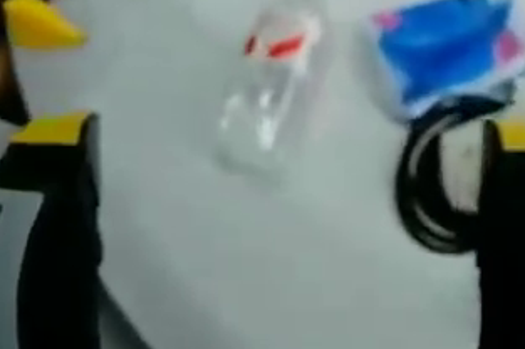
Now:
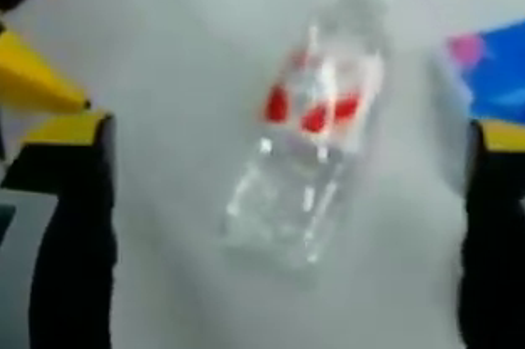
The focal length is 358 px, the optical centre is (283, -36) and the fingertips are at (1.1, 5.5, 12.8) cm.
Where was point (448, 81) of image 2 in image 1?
[373, 41]
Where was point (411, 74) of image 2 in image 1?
[346, 39]
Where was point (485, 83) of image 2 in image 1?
[401, 41]
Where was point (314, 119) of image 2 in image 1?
[276, 70]
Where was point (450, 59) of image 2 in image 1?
[374, 27]
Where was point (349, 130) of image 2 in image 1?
[301, 75]
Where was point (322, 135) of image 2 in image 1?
[282, 79]
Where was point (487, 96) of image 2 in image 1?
[401, 50]
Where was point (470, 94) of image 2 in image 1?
[388, 49]
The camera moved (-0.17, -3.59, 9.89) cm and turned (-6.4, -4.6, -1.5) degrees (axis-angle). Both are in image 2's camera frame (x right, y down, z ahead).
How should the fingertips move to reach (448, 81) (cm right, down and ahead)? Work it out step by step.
Match in image 1: (373, 41)
Lens distortion: too large to triangulate
Depth ~ 18.5 cm
Right of the camera ~ 9.6 cm
Down from the camera ~ 6.8 cm
From the fingertips = (right, down, depth) - fingertips = (9.6, 6.8, 18.5) - (1.1, 5.5, 12.8) = (8.5, 1.3, 5.7) cm
Is that point where the fingertips would close? no
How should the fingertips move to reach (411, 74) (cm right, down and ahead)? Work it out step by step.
Match in image 1: (346, 39)
Lens distortion: too large to triangulate
Depth ~ 20.5 cm
Right of the camera ~ 8.0 cm
Down from the camera ~ 6.9 cm
From the fingertips = (right, down, depth) - fingertips = (8.0, 6.9, 20.5) - (1.1, 5.5, 12.8) = (6.9, 1.4, 7.7) cm
Is that point where the fingertips would close? no
